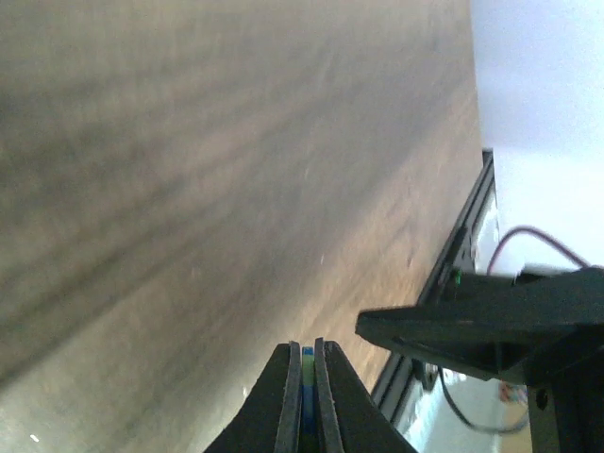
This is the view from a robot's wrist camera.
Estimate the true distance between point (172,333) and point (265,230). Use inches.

2.4 inches.

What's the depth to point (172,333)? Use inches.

5.3 inches.

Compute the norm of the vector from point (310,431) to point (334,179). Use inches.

6.4 inches.

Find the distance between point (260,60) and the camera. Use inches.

6.6 inches.

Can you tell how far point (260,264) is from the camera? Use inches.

6.7 inches.

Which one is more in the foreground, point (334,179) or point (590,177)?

Point (334,179).

